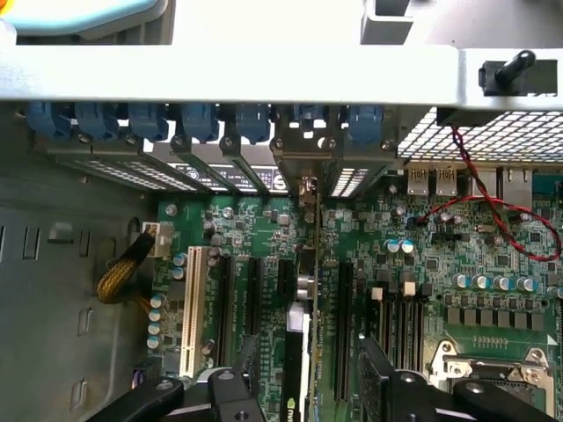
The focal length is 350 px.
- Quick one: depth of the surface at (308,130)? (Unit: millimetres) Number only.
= 136
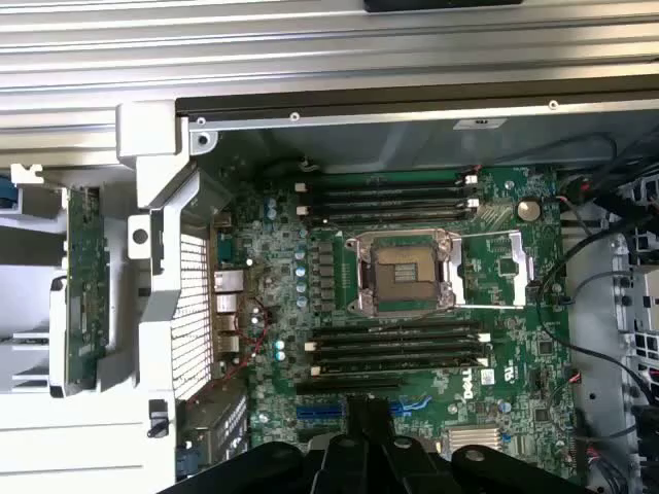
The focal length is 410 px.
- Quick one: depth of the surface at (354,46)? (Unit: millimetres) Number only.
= 394
